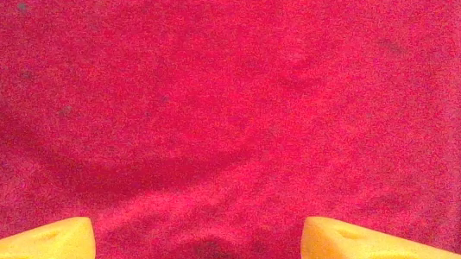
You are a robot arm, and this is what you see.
Question: Given the gripper's current pointing direction, how far ahead of the fingertips is the red cloth @ (195, 75) in mm?
Answer: 105

Question: Horizontal and vertical move so the jaws point at the red cloth @ (195, 75) in mm? Count right and up as positive.
Answer: (0, 7)

